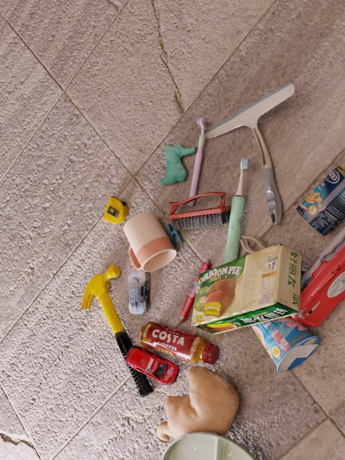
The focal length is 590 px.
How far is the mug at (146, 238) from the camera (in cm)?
128.3
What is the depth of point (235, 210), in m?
1.167
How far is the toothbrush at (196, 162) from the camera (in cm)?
125.1
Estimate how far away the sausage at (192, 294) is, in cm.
123.8
